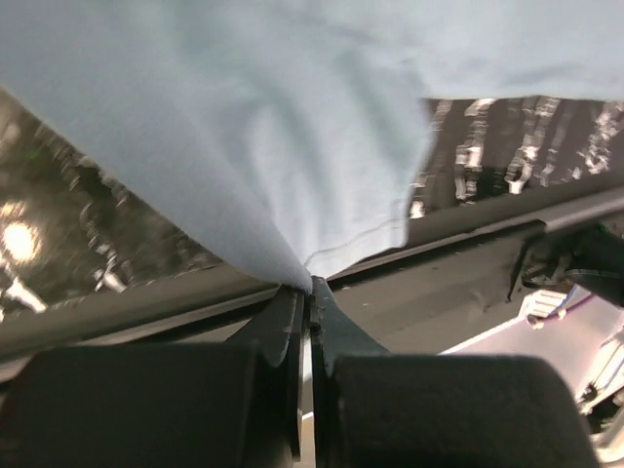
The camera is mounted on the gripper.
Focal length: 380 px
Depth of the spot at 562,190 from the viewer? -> Roughly 358 mm.
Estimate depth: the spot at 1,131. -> About 138 mm from the camera.
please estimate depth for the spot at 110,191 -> Looks like 166 mm.
